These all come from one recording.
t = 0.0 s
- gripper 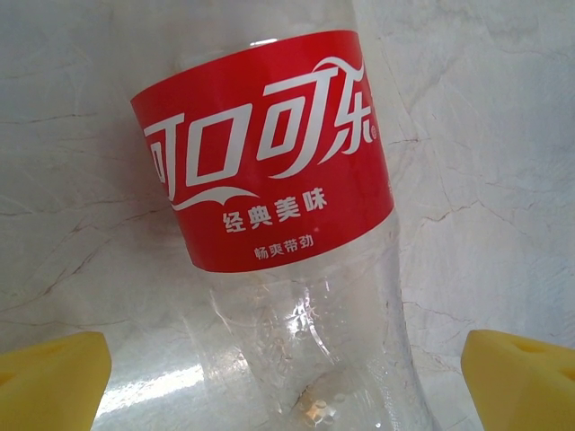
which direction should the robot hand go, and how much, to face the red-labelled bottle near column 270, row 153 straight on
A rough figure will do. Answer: The offset is 0.00 m to the left and 0.05 m up.
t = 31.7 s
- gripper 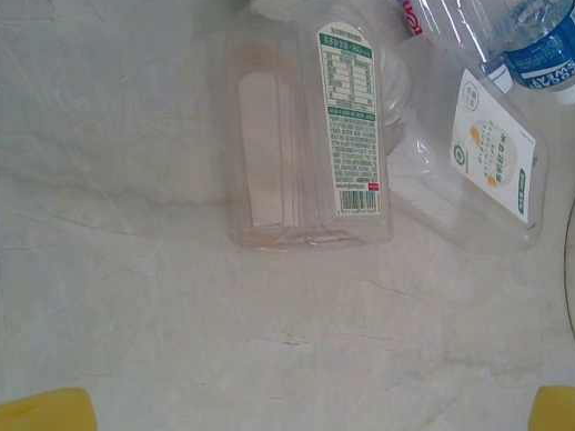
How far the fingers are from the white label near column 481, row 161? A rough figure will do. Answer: Roughly 0.20 m.
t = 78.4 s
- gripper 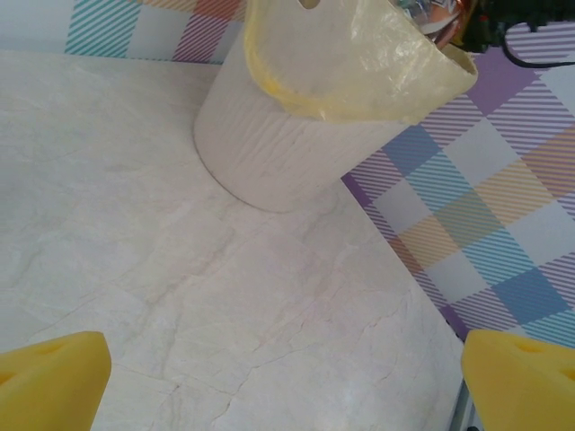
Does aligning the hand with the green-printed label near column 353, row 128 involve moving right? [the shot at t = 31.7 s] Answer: yes
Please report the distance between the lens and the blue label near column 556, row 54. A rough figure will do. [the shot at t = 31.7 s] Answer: About 0.32 m from the camera.
